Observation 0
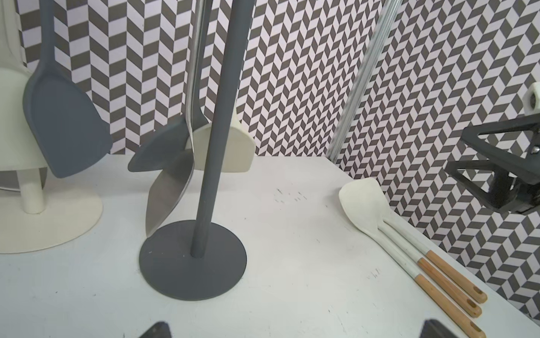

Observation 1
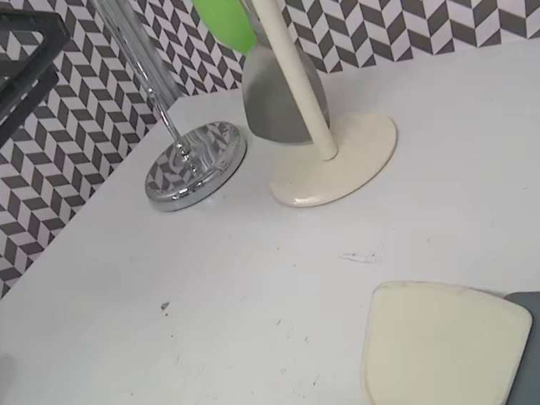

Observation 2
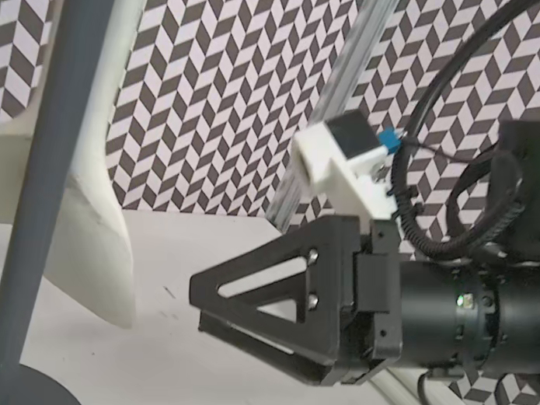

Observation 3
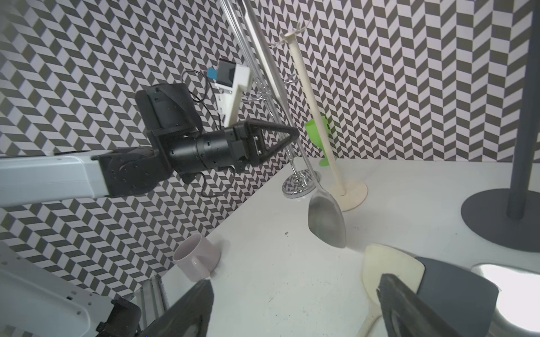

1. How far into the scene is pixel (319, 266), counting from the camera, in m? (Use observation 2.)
Its depth is about 0.259 metres.
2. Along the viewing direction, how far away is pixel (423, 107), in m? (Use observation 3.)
It's roughly 0.466 metres from the lens.
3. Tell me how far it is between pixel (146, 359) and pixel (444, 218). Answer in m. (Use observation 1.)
It comes to 0.269 metres.
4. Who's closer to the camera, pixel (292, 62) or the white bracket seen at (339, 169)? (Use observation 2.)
Pretty sure it's the white bracket seen at (339, 169).
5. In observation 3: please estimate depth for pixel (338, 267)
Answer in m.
About 0.377 metres from the camera.
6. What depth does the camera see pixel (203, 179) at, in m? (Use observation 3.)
Its depth is about 0.743 metres.
